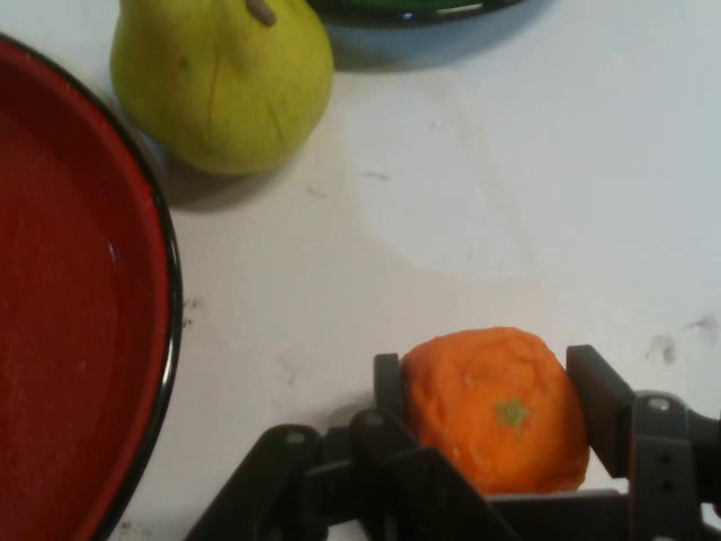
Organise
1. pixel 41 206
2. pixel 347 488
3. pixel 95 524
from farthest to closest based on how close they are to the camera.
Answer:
pixel 41 206
pixel 95 524
pixel 347 488

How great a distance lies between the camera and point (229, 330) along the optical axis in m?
0.250

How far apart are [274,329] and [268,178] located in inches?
2.45

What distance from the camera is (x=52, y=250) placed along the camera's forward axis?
0.248 m

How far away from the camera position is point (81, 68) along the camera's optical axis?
0.922 ft

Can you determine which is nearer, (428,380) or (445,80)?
(428,380)

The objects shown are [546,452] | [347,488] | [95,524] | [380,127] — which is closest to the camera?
[347,488]

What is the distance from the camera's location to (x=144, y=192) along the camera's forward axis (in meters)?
0.228

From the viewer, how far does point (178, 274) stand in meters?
0.226

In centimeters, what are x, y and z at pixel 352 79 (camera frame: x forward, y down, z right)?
(29.1, -8.1, -0.4)

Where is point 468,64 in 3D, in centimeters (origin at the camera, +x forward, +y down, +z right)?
(30.0, -9.0, 4.7)

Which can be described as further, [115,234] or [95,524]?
[115,234]

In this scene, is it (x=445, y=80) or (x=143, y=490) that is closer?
(x=143, y=490)

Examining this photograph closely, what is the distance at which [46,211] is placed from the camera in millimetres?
251

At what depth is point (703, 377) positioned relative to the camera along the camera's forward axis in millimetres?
261

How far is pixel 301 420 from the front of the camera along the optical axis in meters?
0.240

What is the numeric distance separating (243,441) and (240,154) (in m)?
0.099

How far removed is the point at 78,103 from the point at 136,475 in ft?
0.417

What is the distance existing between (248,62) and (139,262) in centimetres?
7.6

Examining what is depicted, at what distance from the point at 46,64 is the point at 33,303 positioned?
0.278 feet

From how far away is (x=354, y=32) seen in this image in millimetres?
299

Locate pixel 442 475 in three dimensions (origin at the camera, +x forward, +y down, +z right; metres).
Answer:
(0.106, 0.032, 0.013)

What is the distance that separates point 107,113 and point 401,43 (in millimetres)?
130
